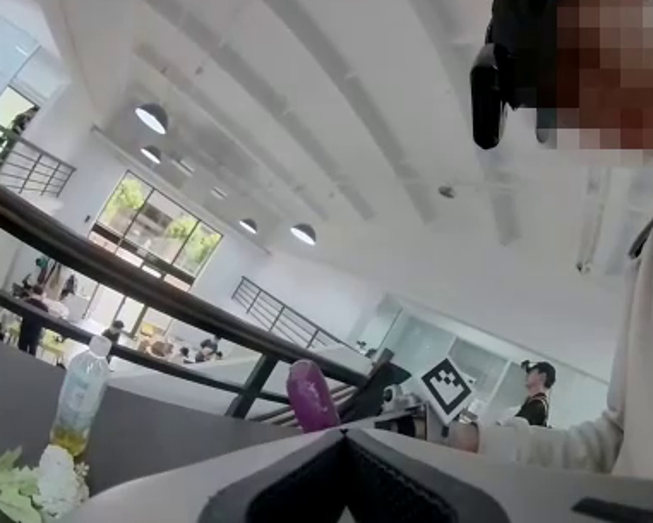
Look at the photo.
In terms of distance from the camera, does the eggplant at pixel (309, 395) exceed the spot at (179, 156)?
no
